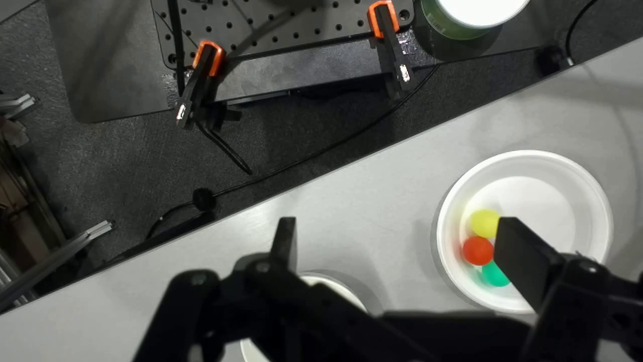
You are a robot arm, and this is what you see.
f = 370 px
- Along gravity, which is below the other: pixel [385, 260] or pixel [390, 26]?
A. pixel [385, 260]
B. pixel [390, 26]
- A. pixel [385, 260]
